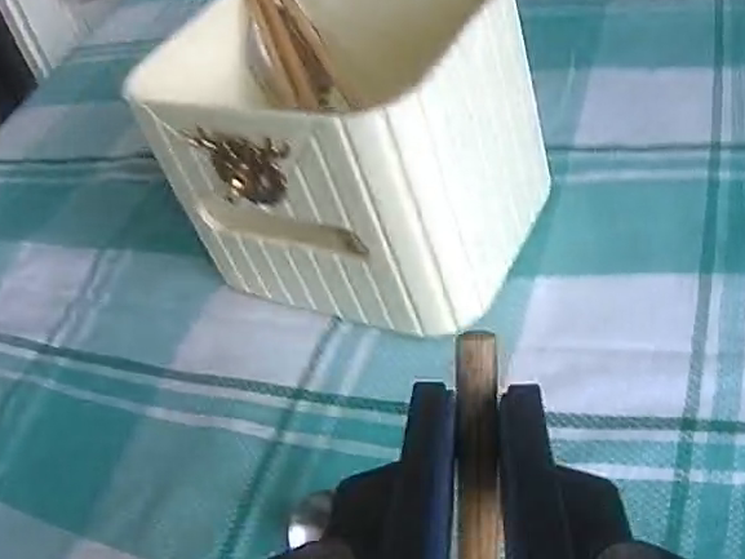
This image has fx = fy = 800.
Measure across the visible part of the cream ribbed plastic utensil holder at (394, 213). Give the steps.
Physical span ≈ 17.6 cm
Opposite edges: (171, 185), (538, 119)
Apparent span = sqrt((538 - 171)^2 + (185 - 119)^2) = 373 px
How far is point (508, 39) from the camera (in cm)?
34.4
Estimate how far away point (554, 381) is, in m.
0.326
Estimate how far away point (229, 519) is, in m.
0.302
